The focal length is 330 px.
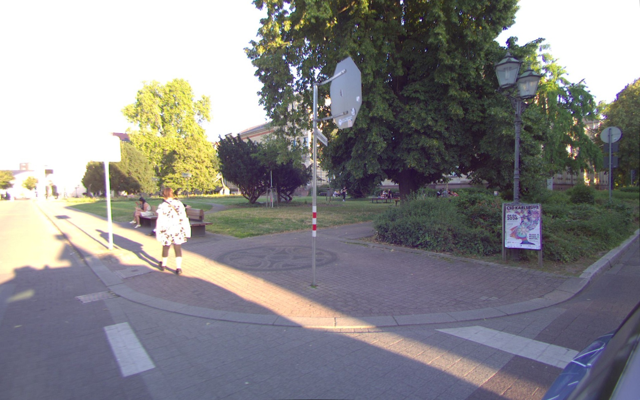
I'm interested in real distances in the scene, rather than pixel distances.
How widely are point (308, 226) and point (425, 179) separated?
8.02 meters

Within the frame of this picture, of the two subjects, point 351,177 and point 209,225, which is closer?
point 209,225

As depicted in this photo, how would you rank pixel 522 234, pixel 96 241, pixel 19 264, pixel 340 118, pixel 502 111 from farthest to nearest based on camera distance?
pixel 502 111 > pixel 96 241 > pixel 19 264 > pixel 522 234 > pixel 340 118

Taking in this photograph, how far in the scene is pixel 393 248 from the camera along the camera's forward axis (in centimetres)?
838

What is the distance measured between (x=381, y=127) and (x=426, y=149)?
6.98ft

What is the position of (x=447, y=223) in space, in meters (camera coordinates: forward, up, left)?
(8.12, -0.66, -3.23)

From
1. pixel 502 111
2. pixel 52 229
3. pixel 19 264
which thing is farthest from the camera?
pixel 52 229

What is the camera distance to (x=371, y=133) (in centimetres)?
1414

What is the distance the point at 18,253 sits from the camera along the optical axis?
898 centimetres

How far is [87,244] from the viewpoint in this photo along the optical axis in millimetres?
10158

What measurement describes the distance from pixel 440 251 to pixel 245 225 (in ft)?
24.3

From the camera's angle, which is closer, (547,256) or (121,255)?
(547,256)

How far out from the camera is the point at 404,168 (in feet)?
55.3

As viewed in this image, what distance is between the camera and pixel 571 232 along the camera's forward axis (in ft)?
28.3

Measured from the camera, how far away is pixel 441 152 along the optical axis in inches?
550

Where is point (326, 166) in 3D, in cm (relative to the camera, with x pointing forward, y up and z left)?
(1667, 144, -56)

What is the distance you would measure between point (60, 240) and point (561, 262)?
577 inches

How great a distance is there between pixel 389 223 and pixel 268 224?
5.08 m

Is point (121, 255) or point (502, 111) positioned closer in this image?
point (121, 255)

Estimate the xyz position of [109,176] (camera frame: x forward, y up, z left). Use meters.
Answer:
(76.85, 4.32, 47.94)

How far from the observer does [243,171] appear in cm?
2218

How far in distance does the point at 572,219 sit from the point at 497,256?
13.9ft

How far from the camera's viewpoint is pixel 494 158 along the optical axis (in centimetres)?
1454
